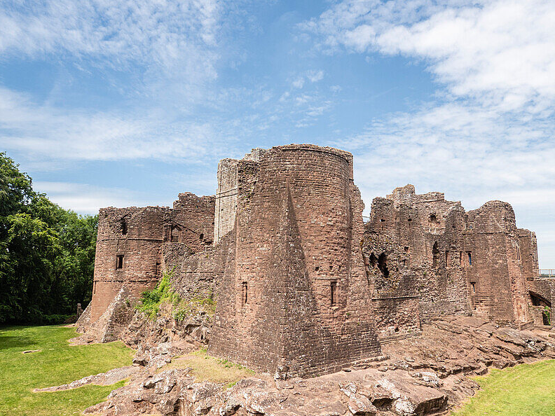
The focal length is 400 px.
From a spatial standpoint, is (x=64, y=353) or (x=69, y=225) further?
(x=69, y=225)

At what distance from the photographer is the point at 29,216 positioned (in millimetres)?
27228

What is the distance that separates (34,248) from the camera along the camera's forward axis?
28.4m

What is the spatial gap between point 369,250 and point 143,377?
10544 millimetres

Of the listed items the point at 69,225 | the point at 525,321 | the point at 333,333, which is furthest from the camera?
the point at 69,225

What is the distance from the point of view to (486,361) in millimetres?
18295

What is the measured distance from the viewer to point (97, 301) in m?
25.4

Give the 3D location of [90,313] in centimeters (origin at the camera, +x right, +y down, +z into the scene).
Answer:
(-1182, 669, 2655)

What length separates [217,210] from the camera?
2605 centimetres

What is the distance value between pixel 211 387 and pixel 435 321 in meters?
14.8

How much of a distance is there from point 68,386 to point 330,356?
998cm

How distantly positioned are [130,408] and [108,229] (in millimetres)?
15211

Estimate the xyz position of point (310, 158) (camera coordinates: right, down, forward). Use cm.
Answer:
(118, -175, 1414)

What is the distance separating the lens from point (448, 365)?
16.4 m

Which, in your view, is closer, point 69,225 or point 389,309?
point 389,309

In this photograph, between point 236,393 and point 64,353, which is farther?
point 64,353

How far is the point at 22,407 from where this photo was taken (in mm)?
13584

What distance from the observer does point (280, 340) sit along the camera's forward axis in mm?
12450

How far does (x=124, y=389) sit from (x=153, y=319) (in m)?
8.39

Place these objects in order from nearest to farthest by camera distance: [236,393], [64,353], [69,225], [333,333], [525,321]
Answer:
[236,393] < [333,333] < [64,353] < [525,321] < [69,225]

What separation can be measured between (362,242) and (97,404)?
427 inches

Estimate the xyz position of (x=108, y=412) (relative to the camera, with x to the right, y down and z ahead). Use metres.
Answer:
(-5.15, 6.31, 12.91)

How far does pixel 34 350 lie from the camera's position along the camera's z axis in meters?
21.1
